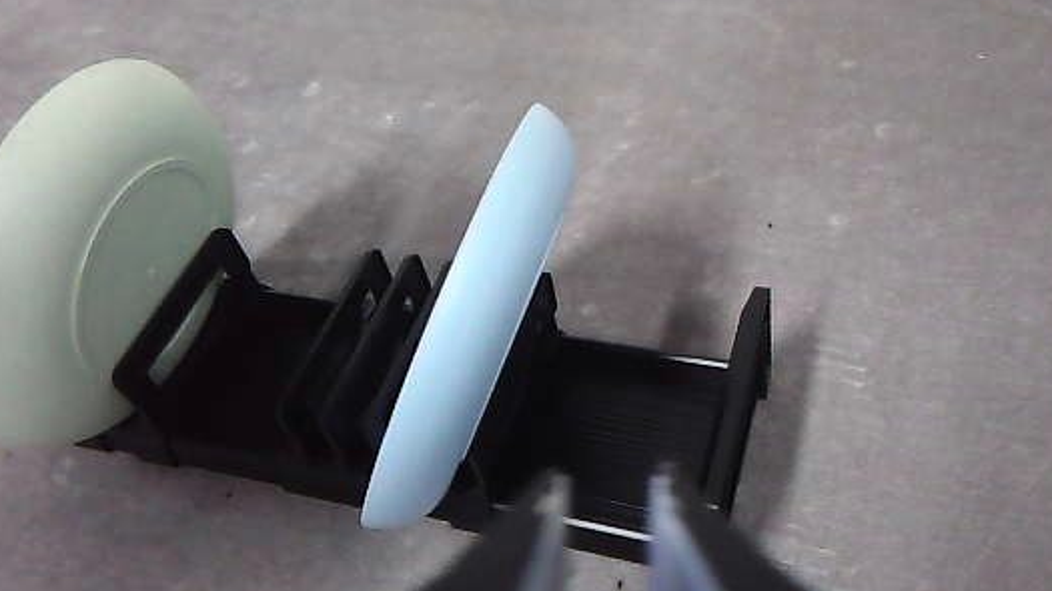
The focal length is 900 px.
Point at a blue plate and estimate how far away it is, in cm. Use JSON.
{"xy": [465, 323], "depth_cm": 30.6}
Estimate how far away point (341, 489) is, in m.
0.456
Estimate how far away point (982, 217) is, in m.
0.530
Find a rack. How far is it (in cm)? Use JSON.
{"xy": [638, 411], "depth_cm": 47.4}
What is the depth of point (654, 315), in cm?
51.9
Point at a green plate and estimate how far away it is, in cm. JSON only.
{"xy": [83, 253], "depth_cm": 39.3}
